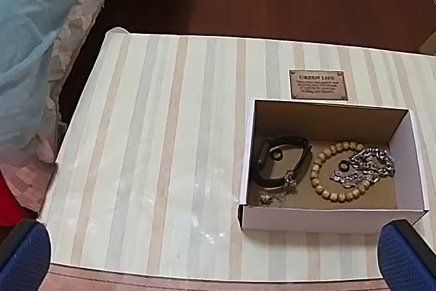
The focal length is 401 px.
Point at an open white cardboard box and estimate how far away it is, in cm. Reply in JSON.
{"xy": [331, 222], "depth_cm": 36.0}
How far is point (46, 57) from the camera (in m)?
0.524
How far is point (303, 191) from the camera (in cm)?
42.2
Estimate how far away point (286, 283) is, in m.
0.365
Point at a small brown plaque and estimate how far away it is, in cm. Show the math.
Pixel: (317, 83)
Edges: (289, 85), (346, 86)
Apparent size = sqrt((346 - 289)^2 + (86 - 85)^2) = 57 px
Actual size: about 7.6 cm
Depth = focal length * actual size / apparent size = 401 * 7.6 / 57 = 53.5 cm
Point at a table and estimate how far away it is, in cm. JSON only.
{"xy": [169, 133], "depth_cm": 47.8}
